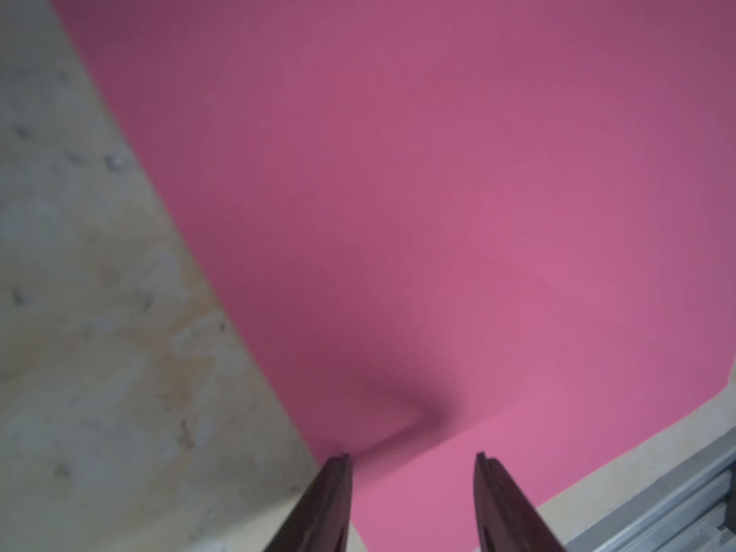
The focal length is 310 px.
how much left or right till im lined up with the paper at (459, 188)
Report lengths in mm. right 15
how far ahead along the gripper direction is the paper
Report lengths in mm. 20
Do the fingers need to come up or go down in the wrist cam's view to aim at the paper? up
